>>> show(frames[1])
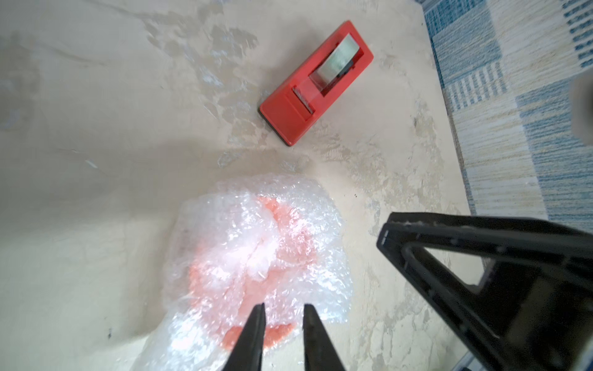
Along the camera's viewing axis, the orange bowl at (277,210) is 18.5 cm out.
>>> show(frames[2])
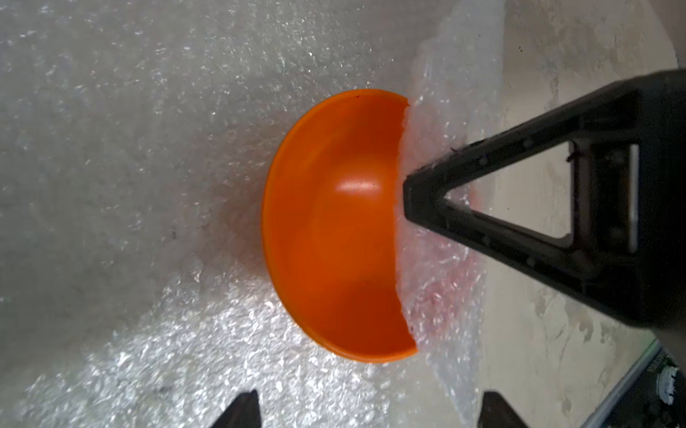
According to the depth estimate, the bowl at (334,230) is 18.2 cm from the camera.
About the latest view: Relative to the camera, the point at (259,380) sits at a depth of 18.5 cm.
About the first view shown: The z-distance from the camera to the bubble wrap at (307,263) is 18.7 cm.
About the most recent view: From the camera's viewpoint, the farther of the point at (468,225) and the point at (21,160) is the point at (21,160).
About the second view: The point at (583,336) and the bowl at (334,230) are 26.2 cm apart.
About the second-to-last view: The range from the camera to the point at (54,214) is 15.9 cm.
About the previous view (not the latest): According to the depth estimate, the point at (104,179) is 17.5 cm from the camera.
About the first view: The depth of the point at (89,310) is 16.2 cm.
